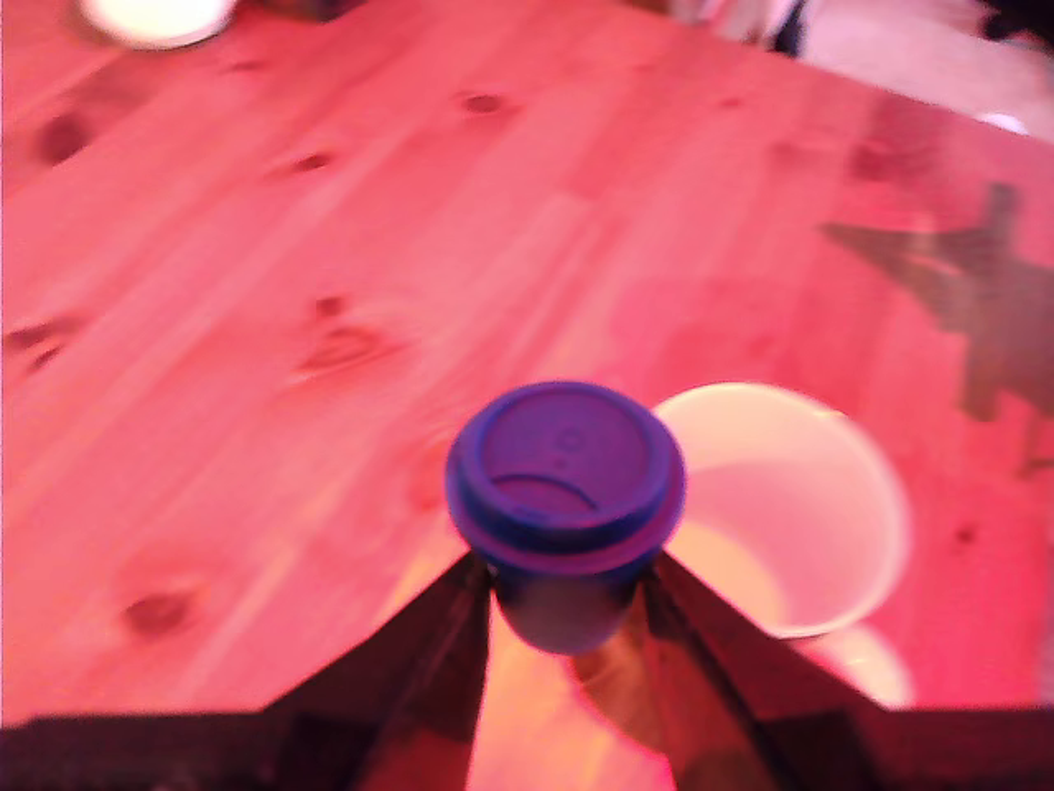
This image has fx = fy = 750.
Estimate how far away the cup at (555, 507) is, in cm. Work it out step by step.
Physical size ~ 3.0 cm
Edge pixels: (452, 449), (650, 561)
Size in pixels = sqrt((650 - 452)**2 + (561 - 449)**2) = 227 px
Depth = focal length * physical size / size in pixels = 750 * 3.0 / 227 = 9.9 cm
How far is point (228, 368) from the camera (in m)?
0.32
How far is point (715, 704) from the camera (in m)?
0.09
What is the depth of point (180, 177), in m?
0.39
